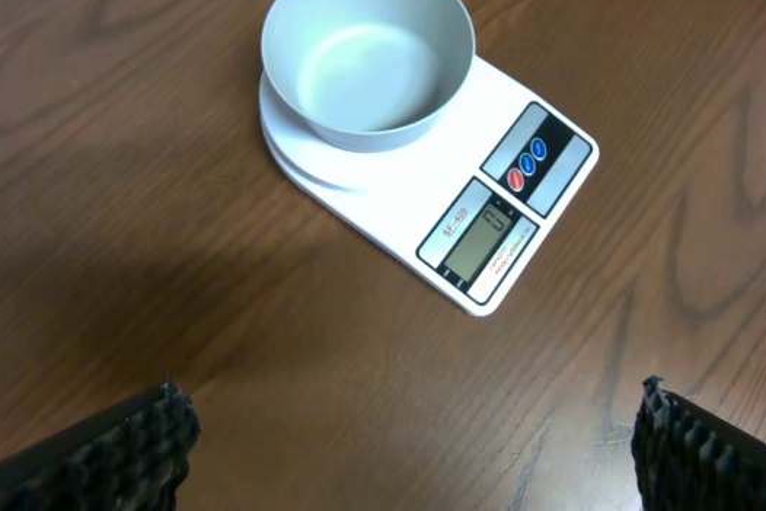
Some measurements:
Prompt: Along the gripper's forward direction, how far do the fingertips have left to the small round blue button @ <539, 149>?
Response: Roughly 251 millimeters.

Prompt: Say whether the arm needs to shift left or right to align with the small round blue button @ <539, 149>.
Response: I'd say right.

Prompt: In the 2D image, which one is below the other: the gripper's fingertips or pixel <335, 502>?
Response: Pixel <335, 502> appears below the gripper's fingertips in the 2D image.

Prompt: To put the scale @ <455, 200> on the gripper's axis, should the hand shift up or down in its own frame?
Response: Go down.

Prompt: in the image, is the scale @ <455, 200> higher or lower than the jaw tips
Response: The scale @ <455, 200> is higher in the image.

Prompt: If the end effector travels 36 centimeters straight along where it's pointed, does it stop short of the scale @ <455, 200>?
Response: no

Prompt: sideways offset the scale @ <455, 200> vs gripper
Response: 24 millimeters right, more or less.

